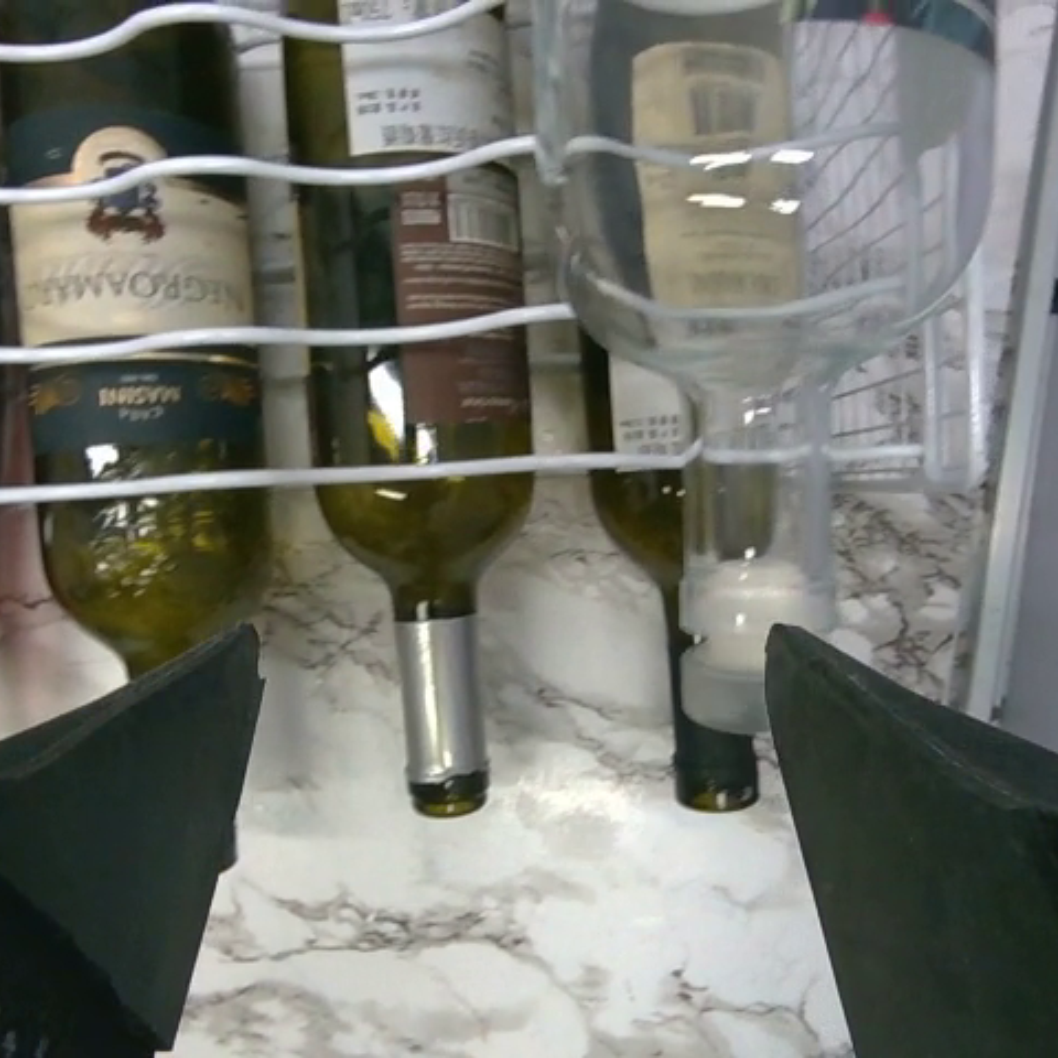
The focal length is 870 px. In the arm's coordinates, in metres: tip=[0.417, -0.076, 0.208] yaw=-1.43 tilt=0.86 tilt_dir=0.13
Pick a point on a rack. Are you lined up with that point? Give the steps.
Rack: at (904, 419)
Going straight down, the gripper lands at: (526, 578)
Error right in the image ≈ 0.148 m
Error up in the image ≈ 0.060 m
Image right, in the arm's axes = (cos(yaw), sin(yaw)) = (cos(-1.43), sin(-1.43)) = (0.140, -0.990)
Image up, in the arm's axes = (-sin(yaw), cos(yaw)) = (0.990, 0.140)
Move = error right * image right + error up * image up = 0.148 * (0.140, -0.990) + 0.060 * (0.990, 0.140) = (0.080, -0.138) m
Goal = tip + move = (0.417, -0.076) + (0.080, -0.138) = (0.497, -0.214) m
Distance to move = sqrt(0.080^2 + (-0.138)^2) = 0.160 m
Lined up (within 0.02 m)? 0.160 >= 0.02, so no
